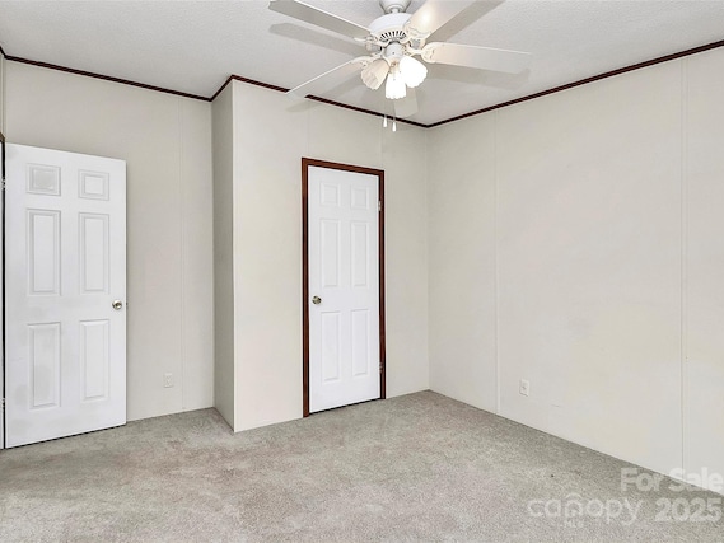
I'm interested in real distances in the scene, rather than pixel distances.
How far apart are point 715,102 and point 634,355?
61.3 inches

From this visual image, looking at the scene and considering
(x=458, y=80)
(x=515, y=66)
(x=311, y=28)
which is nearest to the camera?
(x=515, y=66)

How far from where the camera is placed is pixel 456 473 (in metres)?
2.69

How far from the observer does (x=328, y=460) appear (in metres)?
2.81

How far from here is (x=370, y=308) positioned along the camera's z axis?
3.99m

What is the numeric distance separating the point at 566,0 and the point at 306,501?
2.90 metres

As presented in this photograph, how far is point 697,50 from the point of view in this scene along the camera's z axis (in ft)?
8.67

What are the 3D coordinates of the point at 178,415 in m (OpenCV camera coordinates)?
(-1.48, 1.16, 3.50)

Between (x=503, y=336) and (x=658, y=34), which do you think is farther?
(x=503, y=336)

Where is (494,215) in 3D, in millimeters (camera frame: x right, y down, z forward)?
(1102, -468, 3740)

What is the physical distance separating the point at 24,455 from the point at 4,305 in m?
0.97

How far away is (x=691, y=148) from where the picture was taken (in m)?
2.67

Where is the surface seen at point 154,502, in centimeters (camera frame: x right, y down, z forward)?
(-109, 122, 227)

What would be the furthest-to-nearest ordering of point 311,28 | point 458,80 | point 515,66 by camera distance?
point 458,80 → point 311,28 → point 515,66

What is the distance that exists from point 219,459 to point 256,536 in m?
0.85

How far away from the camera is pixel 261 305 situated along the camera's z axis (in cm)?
334

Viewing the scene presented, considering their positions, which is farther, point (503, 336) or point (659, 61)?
point (503, 336)

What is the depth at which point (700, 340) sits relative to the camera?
2.64 meters

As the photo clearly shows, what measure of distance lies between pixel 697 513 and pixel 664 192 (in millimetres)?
1789

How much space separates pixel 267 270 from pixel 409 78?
1.82 metres

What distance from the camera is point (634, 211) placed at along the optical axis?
2910mm

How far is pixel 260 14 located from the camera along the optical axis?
237 centimetres

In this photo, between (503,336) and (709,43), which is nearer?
(709,43)
